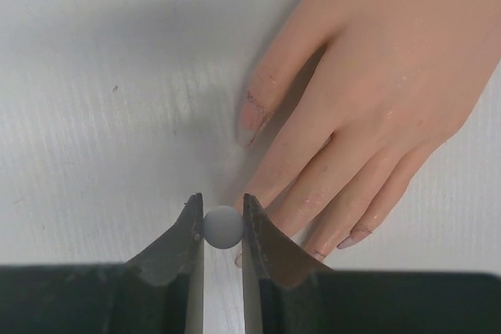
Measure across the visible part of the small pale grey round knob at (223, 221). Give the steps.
Actual size ≈ 1.5 cm
Endpoints: (223, 206), (223, 248)
Apparent size = 248 − 206 = 42 px
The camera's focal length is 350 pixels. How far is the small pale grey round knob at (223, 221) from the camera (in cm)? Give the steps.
Depth = focal length × actual size ÷ apparent size = 350 × 1.5 ÷ 42 = 12.5 cm
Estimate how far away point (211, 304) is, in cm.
19.6
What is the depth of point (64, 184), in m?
0.18
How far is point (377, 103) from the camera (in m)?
0.14
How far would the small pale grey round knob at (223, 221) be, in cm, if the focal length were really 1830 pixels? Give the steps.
Depth = focal length × actual size ÷ apparent size = 1830 × 1.5 ÷ 42 = 65.4 cm
